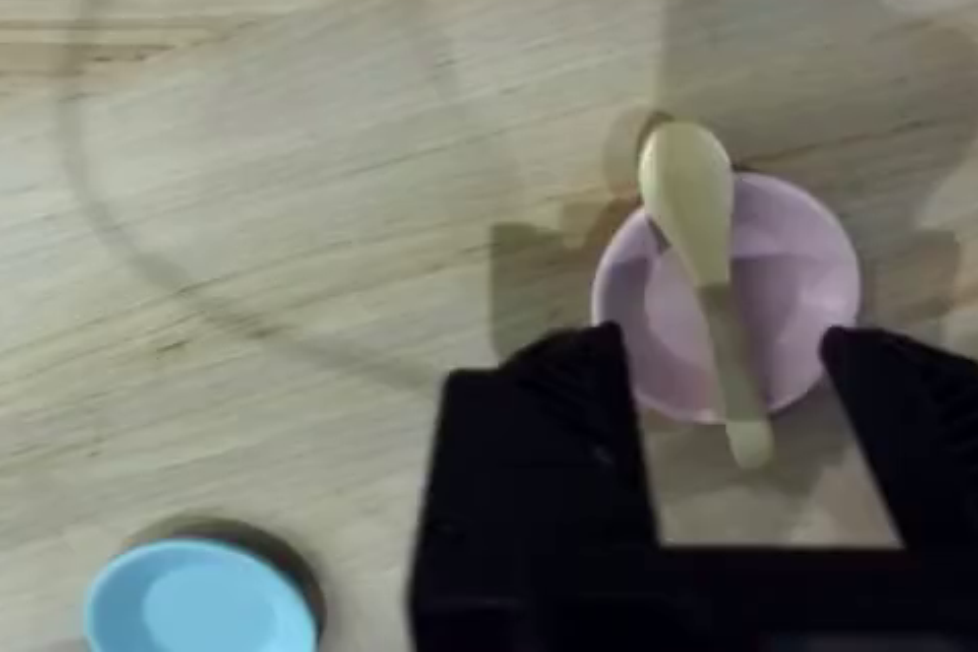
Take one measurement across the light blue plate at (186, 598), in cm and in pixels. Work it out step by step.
Actual size ≈ 7.2 cm
Edge pixels: (90, 595), (299, 595)
Size in pixels = 299 − 90 = 209 px
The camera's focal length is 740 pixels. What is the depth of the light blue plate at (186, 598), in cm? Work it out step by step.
Depth = focal length × actual size ÷ size in pixels = 740 × 7.2 ÷ 209 = 25.5 cm
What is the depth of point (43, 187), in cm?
21.5
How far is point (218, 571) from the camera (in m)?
0.26
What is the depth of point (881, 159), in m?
0.22
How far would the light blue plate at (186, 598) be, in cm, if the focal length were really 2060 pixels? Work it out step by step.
Depth = focal length × actual size ÷ size in pixels = 2060 × 7.2 ÷ 209 = 71.0 cm
